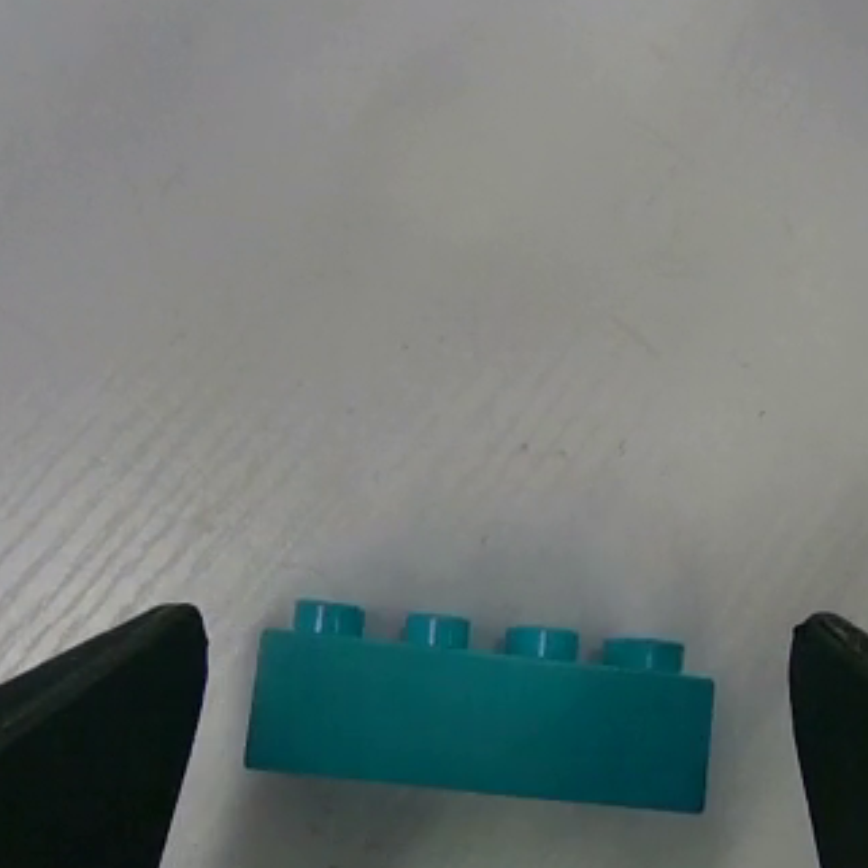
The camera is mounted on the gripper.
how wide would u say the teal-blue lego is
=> 20 millimetres.
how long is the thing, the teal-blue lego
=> 68 millimetres.
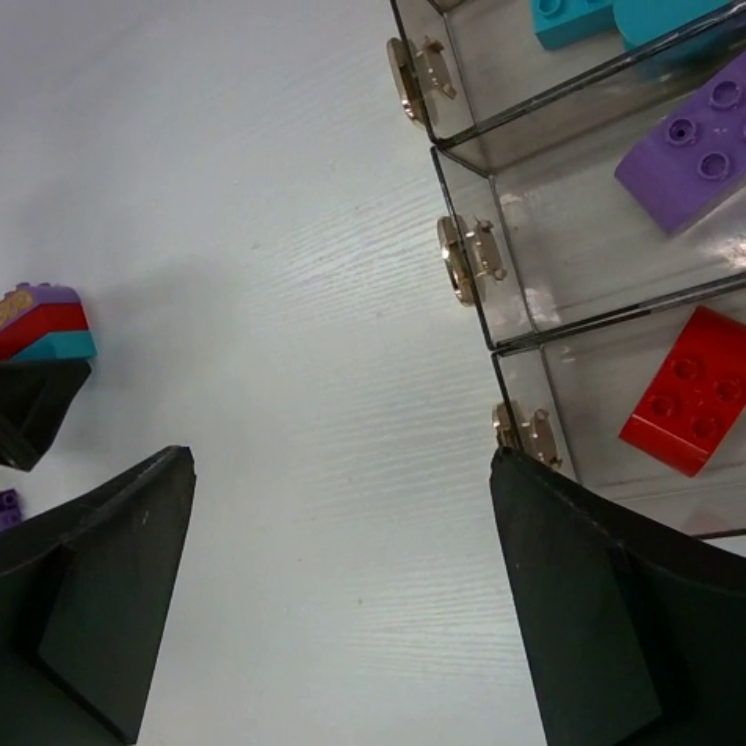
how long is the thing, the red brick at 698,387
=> 60 millimetres.
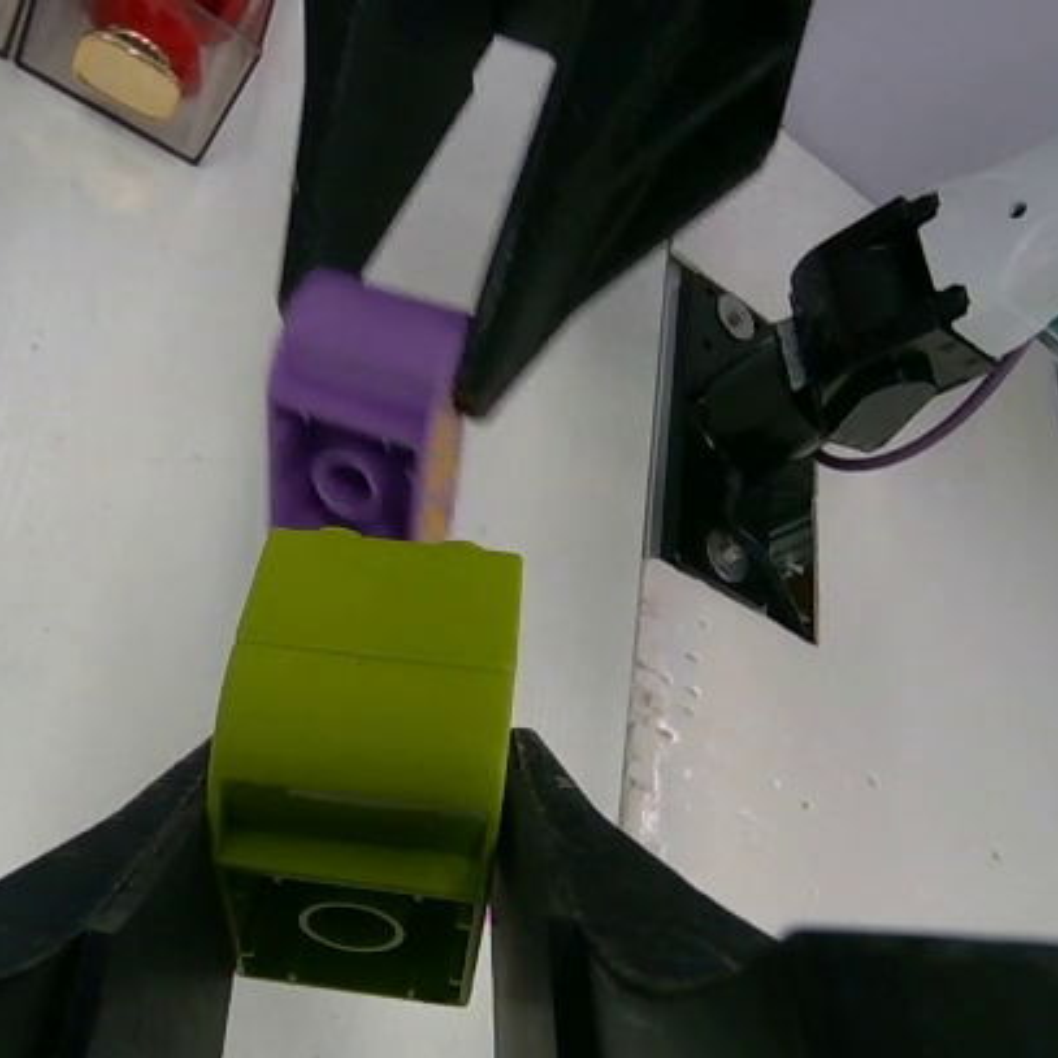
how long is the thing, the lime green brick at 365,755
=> 59 millimetres.
